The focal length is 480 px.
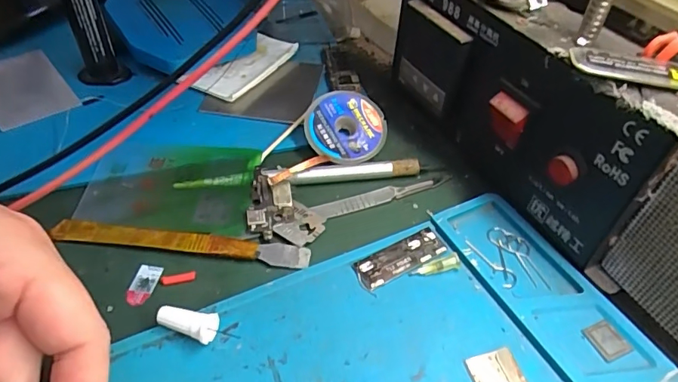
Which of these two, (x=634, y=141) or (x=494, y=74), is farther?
(x=494, y=74)

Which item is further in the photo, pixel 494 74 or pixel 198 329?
pixel 494 74

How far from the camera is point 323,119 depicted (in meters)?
0.269

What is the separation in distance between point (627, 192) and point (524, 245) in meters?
0.057

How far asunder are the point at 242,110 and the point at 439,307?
17.0 cm

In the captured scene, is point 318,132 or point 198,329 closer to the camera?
point 198,329

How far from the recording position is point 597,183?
19.0cm

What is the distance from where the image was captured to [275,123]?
288 mm

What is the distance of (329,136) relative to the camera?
26.6 cm

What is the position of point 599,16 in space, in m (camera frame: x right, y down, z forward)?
(0.099, -0.067, 0.184)

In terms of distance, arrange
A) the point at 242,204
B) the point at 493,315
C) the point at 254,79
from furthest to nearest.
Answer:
the point at 254,79 > the point at 242,204 > the point at 493,315

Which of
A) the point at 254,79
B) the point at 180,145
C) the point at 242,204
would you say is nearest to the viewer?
the point at 242,204

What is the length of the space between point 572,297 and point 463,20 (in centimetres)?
13.4

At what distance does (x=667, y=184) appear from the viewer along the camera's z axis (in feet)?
0.572

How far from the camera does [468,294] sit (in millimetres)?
210

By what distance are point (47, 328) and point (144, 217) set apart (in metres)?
0.084

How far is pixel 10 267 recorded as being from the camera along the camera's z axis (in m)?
0.151

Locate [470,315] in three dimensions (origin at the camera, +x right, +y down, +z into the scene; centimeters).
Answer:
(5.5, 5.2, 20.2)

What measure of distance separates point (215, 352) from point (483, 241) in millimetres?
131

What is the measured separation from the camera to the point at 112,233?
22.8cm

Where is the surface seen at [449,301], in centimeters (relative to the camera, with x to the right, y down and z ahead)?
(4.7, 4.7, 20.7)

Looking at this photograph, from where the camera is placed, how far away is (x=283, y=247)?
224 millimetres
